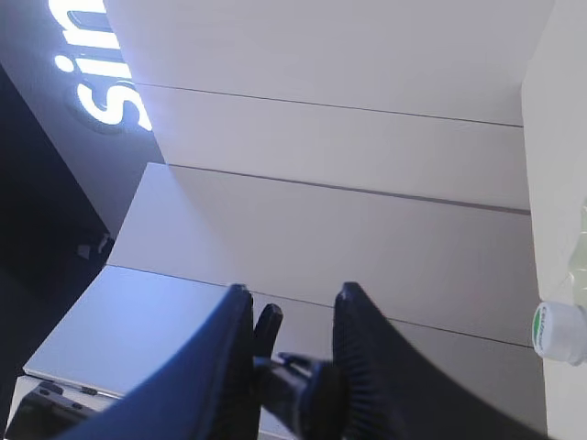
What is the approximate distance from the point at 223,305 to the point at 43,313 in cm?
400.2

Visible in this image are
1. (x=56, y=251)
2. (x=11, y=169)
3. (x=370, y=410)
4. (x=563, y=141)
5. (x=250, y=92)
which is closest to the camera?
(x=370, y=410)

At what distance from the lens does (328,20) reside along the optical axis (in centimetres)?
111.7

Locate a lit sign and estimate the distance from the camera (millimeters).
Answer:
(96, 64), 2381 millimeters

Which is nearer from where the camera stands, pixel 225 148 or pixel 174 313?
pixel 174 313

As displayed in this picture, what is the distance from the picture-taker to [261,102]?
1377mm

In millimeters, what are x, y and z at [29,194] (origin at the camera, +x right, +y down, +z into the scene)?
(-1966, -63, 3361)

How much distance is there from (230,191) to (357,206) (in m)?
0.463

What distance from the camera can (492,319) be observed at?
1.286 metres

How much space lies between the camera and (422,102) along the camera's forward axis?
124.7 centimetres

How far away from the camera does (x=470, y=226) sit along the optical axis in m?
1.444

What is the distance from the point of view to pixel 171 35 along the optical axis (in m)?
1.266

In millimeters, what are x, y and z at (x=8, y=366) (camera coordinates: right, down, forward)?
(-1977, 1126, 3123)

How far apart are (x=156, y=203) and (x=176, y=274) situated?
1.034 ft

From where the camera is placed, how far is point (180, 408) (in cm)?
6.6

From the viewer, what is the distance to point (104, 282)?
1.466 m

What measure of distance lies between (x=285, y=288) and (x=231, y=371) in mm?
1350

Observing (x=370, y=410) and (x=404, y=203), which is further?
(x=404, y=203)
